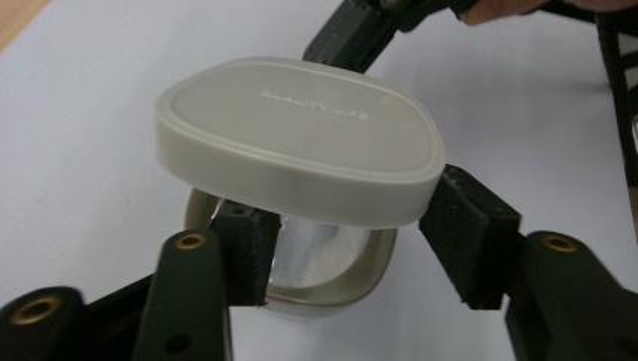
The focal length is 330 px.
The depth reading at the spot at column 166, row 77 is 26 centimetres.
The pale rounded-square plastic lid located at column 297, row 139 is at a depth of 8 centimetres.
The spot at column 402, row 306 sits 20 centimetres from the camera.
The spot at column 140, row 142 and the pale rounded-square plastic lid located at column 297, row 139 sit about 20 centimetres from each other.
